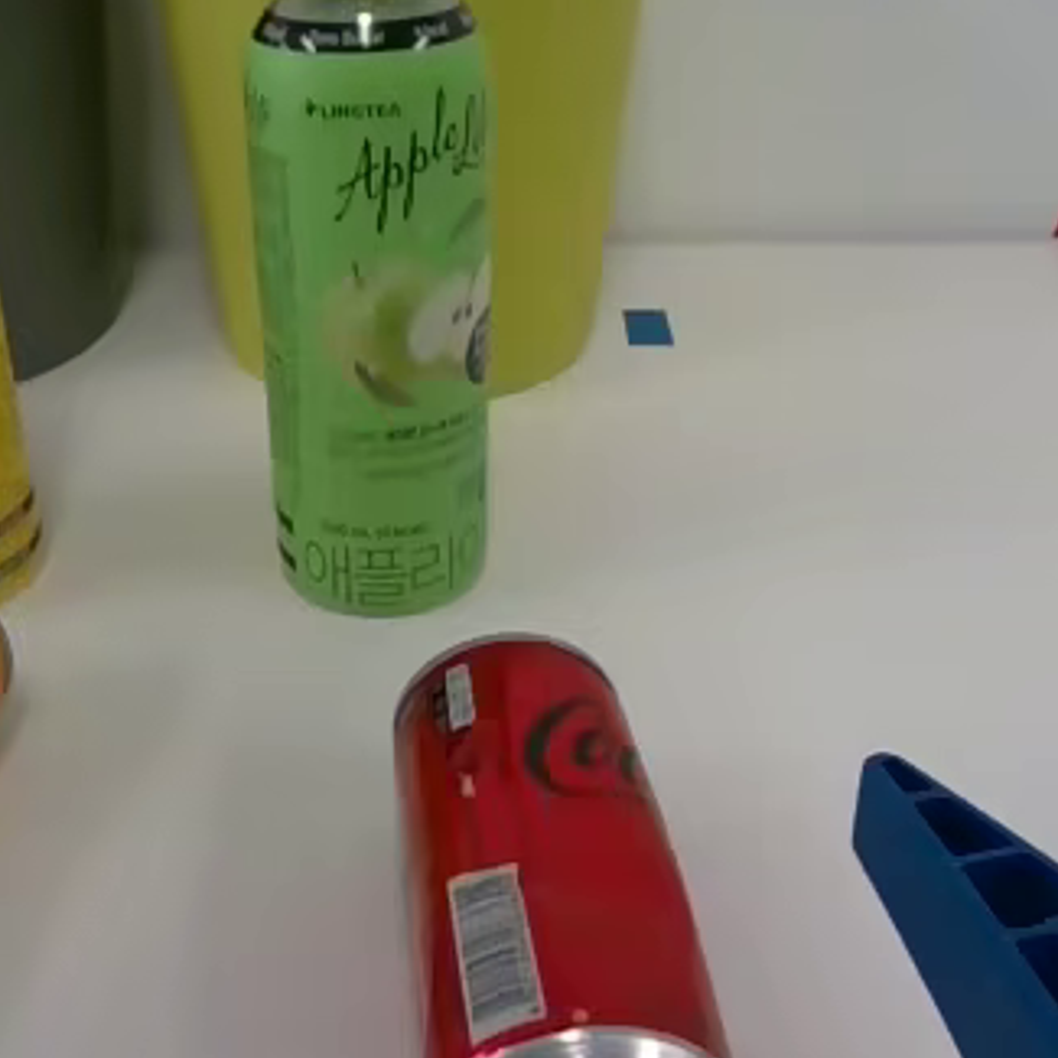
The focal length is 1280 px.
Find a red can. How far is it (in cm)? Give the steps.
Pixel: (558, 942)
Endpoints: (414, 952), (697, 932)
Size in pixels = sqrt((697 - 414)^2 + (952 - 932)^2) = 284 px
Actual size ≈ 4.7 cm
Distance from the camera = focal length * actual size / size in pixels = 1280 * 4.7 / 284 = 21.2 cm
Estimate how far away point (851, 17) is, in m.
0.576
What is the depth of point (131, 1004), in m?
0.260
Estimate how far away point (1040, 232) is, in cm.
62.6
